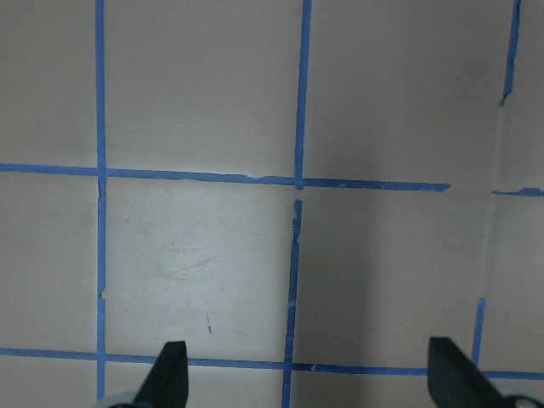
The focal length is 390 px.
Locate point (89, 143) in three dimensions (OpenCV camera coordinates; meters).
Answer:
(-0.222, -0.075, 0.473)

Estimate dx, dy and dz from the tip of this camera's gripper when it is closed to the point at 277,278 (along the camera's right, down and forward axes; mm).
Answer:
(-8, 34, 335)

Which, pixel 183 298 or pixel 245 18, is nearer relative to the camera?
pixel 245 18

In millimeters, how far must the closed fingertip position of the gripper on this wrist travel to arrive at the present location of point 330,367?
386

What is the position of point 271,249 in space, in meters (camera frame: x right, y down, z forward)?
(-0.003, 0.055, 0.491)

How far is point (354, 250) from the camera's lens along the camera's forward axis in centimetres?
49.1

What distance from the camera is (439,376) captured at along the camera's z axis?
0.444 ft

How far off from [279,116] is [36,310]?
0.391 metres

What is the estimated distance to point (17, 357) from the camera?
1.663 ft

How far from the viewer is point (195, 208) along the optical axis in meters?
0.484

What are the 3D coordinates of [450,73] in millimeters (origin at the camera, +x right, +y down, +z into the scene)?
(207, -156, 465)

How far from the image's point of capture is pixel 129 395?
1.684 ft

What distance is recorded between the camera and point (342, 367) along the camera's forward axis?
20.09 inches

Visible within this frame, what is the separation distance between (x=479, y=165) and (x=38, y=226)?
0.546 meters

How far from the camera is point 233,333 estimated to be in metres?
0.504

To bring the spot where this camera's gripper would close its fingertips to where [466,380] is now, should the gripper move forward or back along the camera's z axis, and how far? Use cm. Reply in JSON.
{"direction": "back", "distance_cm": 4.4}

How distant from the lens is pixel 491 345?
508 mm

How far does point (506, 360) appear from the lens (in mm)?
510

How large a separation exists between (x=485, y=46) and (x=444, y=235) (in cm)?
23.0

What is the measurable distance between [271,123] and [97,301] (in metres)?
0.312

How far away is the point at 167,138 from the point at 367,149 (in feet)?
0.789

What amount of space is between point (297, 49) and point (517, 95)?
0.268 meters

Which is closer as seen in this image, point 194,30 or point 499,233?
point 194,30

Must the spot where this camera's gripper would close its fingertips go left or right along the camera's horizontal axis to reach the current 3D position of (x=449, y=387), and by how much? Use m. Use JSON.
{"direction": "right", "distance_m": 0.044}
